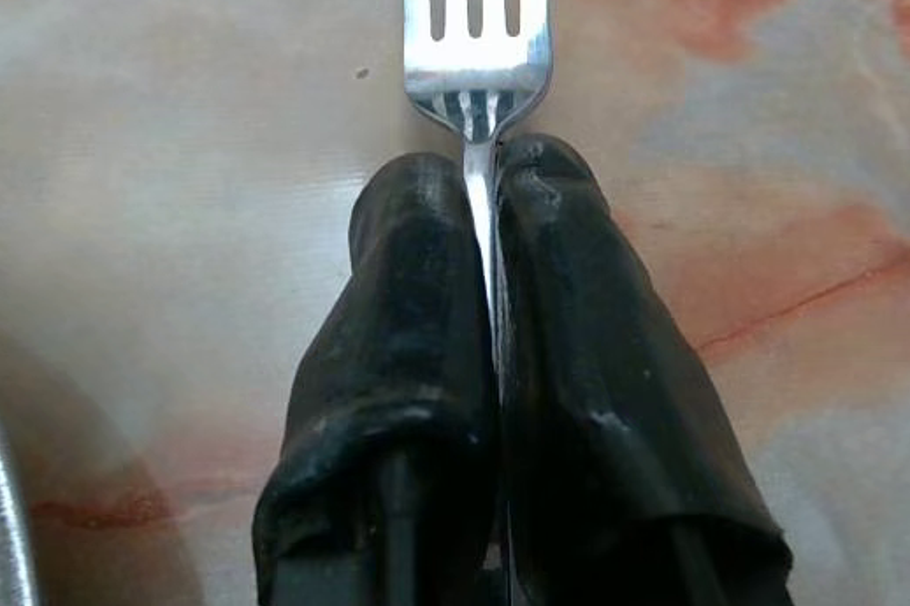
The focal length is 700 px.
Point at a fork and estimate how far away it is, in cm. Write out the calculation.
Pixel: (473, 83)
Edge pixels: (413, 102), (536, 102)
Size in the image = 536 - 413 = 123 px
Actual size: about 2.2 cm
Distance = focal length * actual size / size in the image = 700 * 2.2 / 123 = 12.5 cm
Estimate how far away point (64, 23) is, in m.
0.132
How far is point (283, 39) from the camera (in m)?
0.132
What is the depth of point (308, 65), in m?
0.129
